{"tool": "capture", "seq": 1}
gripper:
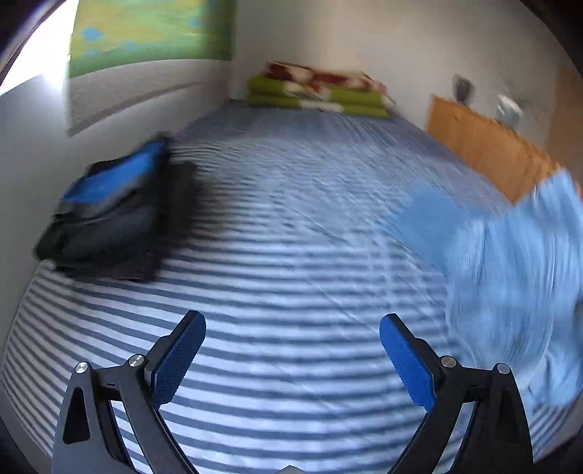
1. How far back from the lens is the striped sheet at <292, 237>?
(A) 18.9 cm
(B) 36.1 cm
B
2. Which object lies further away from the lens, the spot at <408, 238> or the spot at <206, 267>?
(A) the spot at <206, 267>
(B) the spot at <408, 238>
B
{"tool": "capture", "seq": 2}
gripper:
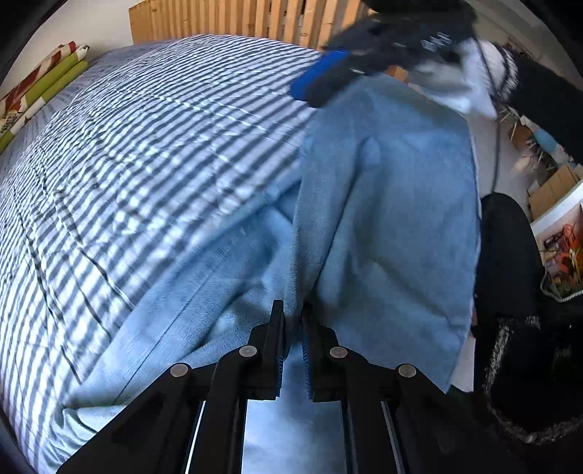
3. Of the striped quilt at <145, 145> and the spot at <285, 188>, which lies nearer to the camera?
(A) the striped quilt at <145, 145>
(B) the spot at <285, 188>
B
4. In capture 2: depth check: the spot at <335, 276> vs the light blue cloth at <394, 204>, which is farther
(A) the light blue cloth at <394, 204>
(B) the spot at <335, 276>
A
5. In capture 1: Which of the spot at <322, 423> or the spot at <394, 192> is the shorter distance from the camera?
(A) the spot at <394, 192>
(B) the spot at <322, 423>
B
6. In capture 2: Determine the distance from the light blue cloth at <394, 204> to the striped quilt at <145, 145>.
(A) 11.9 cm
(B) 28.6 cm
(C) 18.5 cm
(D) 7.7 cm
B
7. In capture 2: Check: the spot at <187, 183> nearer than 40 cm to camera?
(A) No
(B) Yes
B
